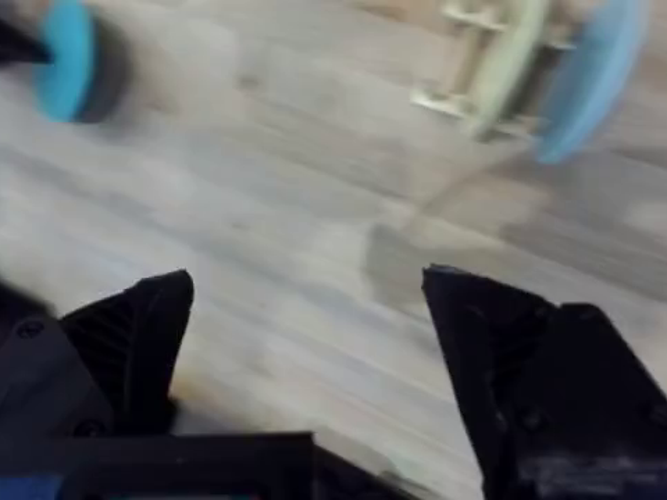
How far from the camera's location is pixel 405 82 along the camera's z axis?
1.373 ft

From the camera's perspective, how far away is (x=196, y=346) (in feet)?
1.646

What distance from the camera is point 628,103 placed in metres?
0.384

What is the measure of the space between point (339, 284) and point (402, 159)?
122 mm

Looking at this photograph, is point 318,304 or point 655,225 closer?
point 655,225

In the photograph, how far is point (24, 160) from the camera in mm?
518

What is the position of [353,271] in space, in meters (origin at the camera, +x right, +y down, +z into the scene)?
(0.017, 0.019, 0.451)

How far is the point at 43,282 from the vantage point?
1.761ft

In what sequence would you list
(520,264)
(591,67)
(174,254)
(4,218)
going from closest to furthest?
(591,67)
(520,264)
(174,254)
(4,218)

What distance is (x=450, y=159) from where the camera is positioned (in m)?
0.418

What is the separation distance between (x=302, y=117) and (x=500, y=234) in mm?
193

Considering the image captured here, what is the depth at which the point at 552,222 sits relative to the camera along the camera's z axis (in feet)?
1.335

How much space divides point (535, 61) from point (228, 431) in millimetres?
430

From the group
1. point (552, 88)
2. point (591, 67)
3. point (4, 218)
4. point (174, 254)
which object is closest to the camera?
point (591, 67)

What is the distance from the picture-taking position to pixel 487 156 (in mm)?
412

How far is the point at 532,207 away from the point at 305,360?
0.780 ft

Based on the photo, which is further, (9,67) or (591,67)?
(9,67)

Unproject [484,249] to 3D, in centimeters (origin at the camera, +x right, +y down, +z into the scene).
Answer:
(12.2, -0.1, 42.2)

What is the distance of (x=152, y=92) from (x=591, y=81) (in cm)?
36.7

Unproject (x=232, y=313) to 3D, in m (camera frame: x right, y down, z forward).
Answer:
(-0.097, 0.061, 0.486)

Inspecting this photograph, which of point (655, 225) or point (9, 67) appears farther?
point (9, 67)

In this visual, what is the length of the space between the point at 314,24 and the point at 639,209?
0.294 metres

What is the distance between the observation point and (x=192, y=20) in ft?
1.483
